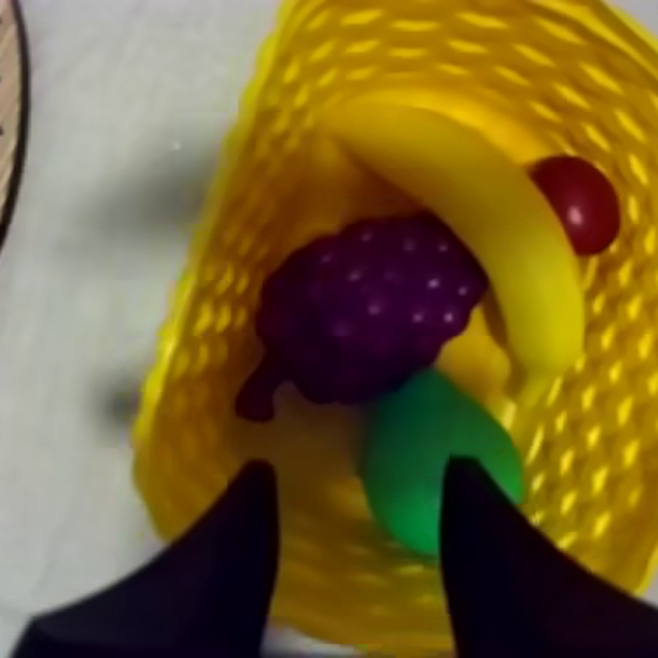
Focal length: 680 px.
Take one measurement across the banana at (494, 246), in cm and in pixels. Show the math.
Physical size ~ 13.2 cm
Edges: (392, 98), (574, 362)
Size in pixels = sqrt((574 - 392)**2 + (362 - 98)**2) = 321 px
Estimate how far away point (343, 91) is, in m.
0.27
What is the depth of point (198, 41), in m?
0.27
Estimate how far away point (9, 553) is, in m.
0.27
